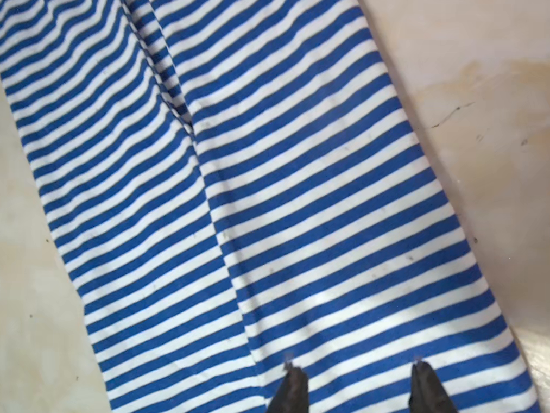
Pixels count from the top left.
* **lens-to-spot at pixel [326, 176] distance:** 15.5cm.
* **the spot at pixel [339, 319] or the spot at pixel [446, 81] in front:** The spot at pixel [446, 81].
* **depth at the spot at pixel [532, 98]:** 11.1cm.
* **camera depth of the spot at pixel [463, 303]:** 13.0cm.
* **range to the spot at pixel [384, 138]:** 14.0cm.
* **spatial distance the spot at pixel [384, 138] to the spot at pixel [339, 319]:** 7.5cm.
